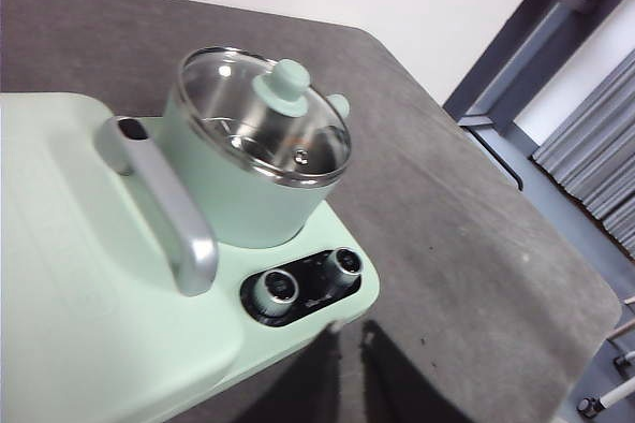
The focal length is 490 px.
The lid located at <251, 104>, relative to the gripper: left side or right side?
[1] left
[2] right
[1] left
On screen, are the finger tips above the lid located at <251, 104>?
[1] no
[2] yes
[1] no
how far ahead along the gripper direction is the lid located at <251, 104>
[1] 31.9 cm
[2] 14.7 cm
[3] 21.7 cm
[1] 31.9 cm
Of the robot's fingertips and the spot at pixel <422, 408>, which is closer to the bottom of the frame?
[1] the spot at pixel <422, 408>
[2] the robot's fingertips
[1] the spot at pixel <422, 408>
